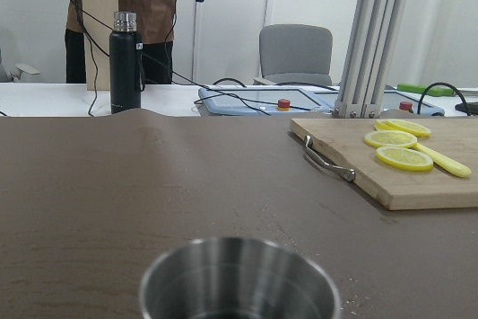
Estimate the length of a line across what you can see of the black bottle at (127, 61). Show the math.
True size ≈ 7.0 cm
Edge pixels: (109, 62), (141, 61)
Size in the image = √((141 - 109)² + (62 - 61)²) = 32 px
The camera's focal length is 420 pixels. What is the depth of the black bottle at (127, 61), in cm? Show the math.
Distance = focal length × true size / size in the image = 420 × 7.0 / 32 = 91.9 cm
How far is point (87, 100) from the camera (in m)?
1.092
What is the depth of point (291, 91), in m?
1.150
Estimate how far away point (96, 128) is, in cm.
56.3
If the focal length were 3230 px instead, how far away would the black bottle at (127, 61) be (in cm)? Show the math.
Distance = focal length × true size / size in the image = 3230 × 7.0 / 32 = 706.6 cm
